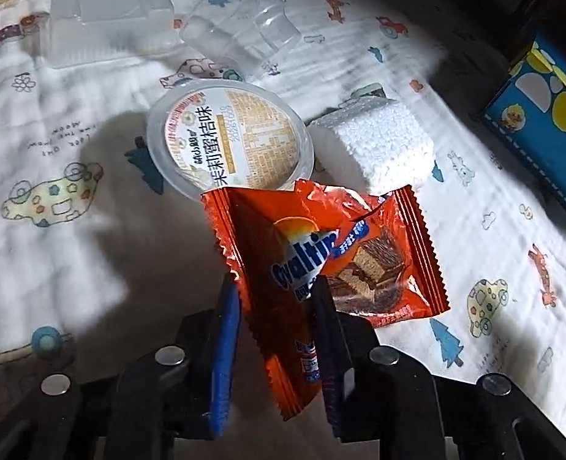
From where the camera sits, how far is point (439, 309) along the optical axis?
0.160 meters

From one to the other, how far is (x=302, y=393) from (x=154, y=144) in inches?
4.17

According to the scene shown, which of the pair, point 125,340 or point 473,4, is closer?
point 125,340

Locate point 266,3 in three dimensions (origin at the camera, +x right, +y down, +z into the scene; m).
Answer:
(-0.008, -0.121, 0.178)

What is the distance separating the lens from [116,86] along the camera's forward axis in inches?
6.99

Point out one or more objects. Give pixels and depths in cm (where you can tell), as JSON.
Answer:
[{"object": "printed lid", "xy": [230, 139], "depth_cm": 15.0}, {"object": "clear plastic tray", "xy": [111, 23]}, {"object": "white foam block", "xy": [374, 146], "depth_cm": 18.6}]

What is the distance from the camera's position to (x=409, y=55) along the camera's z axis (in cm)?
30.1

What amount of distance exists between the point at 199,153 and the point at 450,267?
0.492 ft

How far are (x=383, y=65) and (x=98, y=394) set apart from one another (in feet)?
0.953

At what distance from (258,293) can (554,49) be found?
1.192 feet

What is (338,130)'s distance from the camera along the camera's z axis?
18.2 cm

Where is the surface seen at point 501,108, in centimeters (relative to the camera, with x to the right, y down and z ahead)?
(19.0, -9.9, 27.4)

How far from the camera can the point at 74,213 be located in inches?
5.57

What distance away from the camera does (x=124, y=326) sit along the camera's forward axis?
0.131 metres

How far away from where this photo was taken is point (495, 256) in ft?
0.719

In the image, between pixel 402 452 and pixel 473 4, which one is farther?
pixel 473 4

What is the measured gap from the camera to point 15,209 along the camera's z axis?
0.131 meters

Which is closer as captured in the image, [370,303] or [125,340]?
[125,340]
